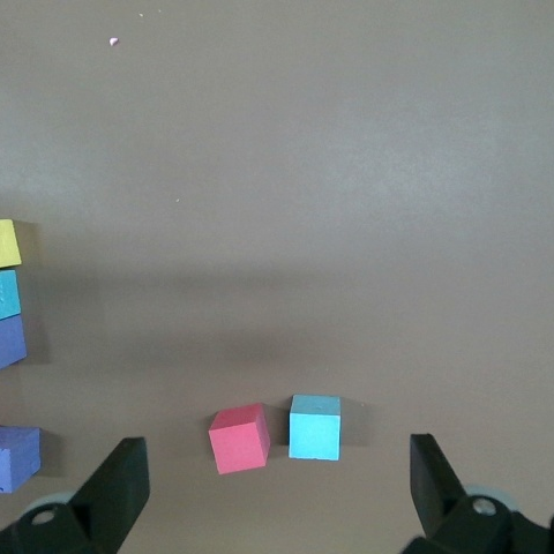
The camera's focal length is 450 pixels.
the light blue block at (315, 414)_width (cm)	6.0
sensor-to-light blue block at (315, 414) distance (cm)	54.1
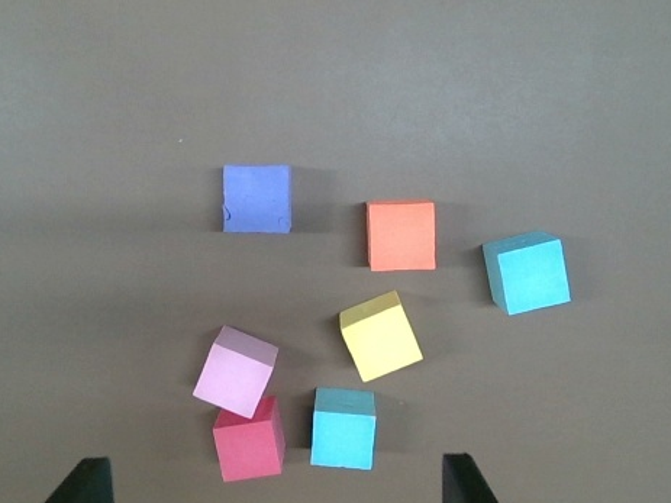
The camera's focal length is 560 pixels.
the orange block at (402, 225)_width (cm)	6.0
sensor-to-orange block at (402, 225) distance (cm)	50.8
